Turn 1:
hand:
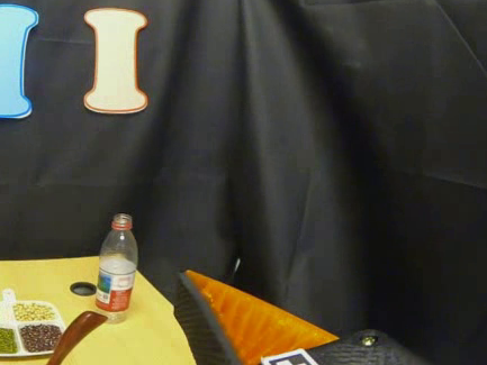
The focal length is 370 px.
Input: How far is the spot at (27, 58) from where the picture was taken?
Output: The depth is 63.6cm.
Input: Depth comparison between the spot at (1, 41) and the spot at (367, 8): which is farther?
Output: That's the spot at (367, 8).
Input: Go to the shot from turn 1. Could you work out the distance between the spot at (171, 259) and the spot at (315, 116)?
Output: It comes to 53.0cm.
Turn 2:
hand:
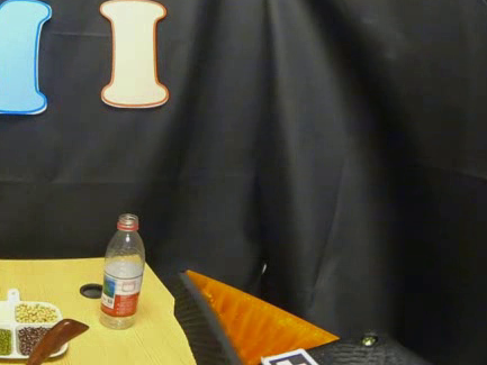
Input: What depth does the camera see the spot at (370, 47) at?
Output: Maybe 67.2cm.
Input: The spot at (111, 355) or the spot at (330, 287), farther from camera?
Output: Probably the spot at (330, 287).
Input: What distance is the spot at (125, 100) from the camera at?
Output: 76.2cm.
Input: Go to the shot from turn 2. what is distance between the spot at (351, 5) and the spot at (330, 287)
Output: Approximately 65.4cm.
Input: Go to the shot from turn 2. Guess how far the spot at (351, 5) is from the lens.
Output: It's about 68.6cm away.
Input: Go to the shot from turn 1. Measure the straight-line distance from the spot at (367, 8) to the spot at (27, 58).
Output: Somewhere around 78.5cm.
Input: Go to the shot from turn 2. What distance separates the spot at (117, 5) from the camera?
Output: I'd say 70.4cm.
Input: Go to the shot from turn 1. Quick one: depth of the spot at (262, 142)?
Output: The depth is 83.8cm.
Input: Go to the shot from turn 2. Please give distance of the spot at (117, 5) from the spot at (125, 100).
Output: Looks like 25.8cm.
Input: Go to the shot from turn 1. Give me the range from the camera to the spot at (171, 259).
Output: I'd say 91.8cm.
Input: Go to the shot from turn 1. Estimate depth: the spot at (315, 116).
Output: It's 81.5cm away.
